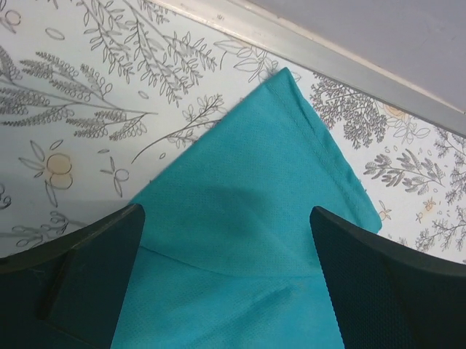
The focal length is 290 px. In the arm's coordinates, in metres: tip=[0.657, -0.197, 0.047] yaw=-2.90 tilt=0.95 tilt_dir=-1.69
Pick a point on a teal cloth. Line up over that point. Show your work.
Teal cloth: at (227, 275)
Spot straight below the gripper: (208, 207)
Error right in the image ≈ 0.013 m
Error up in the image ≈ -0.043 m
Image right, in the arm's axes = (cos(yaw), sin(yaw)) = (cos(-2.90), sin(-2.90)) = (-0.971, -0.239)
Image up, in the arm's axes = (-sin(yaw), cos(yaw)) = (0.239, -0.971)
Move = error right × image right + error up × image up = 0.013 × (-0.971, -0.239) + (-0.043) × (0.239, -0.971) = (-0.023, 0.039) m
New position = tip + move = (0.657, -0.197) + (-0.023, 0.039) = (0.634, -0.158) m
Length of the move = √((-0.023)² + 0.039²) = 0.045 m
Already lined up (within 0.02 m)? 0.045 ≥ 0.02, so no
